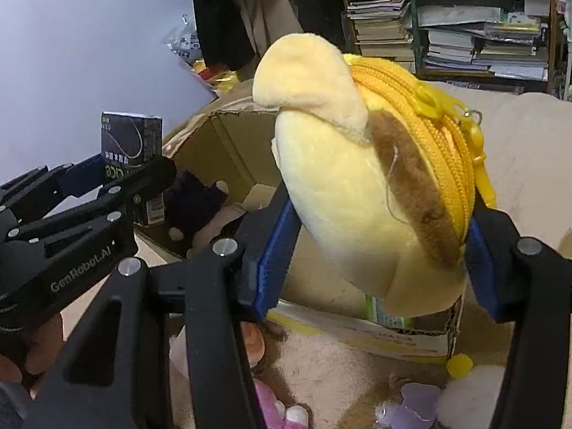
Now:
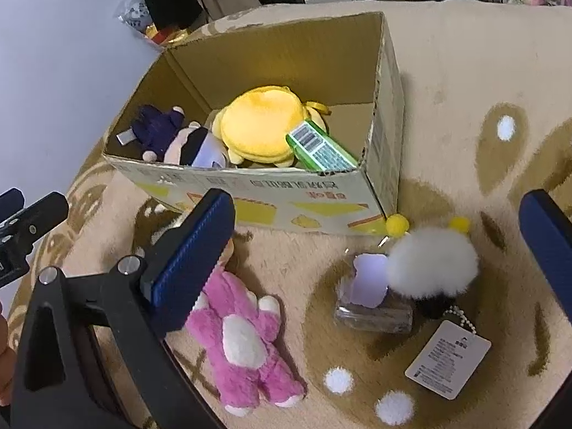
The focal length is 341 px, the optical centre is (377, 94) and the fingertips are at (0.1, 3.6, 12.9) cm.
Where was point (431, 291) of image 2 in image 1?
out of view
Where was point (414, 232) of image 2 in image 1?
[475, 371]
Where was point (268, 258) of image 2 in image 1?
[302, 365]
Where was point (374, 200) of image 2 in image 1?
[445, 348]
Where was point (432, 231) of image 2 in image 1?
[493, 370]
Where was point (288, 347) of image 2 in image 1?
out of view
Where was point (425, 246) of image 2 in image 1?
[488, 390]
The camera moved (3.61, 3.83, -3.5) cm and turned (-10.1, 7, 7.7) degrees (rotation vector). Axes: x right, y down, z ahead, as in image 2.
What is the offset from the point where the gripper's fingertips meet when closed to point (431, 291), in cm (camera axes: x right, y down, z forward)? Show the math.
Match in image 1: out of view, so can't triangulate
Depth by eye ≈ 18.4 cm
Right of the camera ≈ 3.4 cm
Down from the camera ≈ 12.3 cm
Offset = (right, down, depth) − fingertips = (3.4, 12.3, 18.4) − (0.1, 3.6, 12.9) = (3.3, 8.7, 5.5) cm
Between the fingers? no
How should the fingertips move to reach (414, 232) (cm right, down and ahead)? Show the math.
Match in image 1: (475, 371)
Lens distortion: too large to triangulate
Depth by eye ≈ 21.6 cm
Right of the camera ≈ 2.5 cm
Down from the camera ≈ 9.3 cm
Offset = (right, down, depth) − fingertips = (2.5, 9.3, 21.6) − (0.1, 3.6, 12.9) = (2.4, 5.7, 8.7) cm
Between the fingers? no
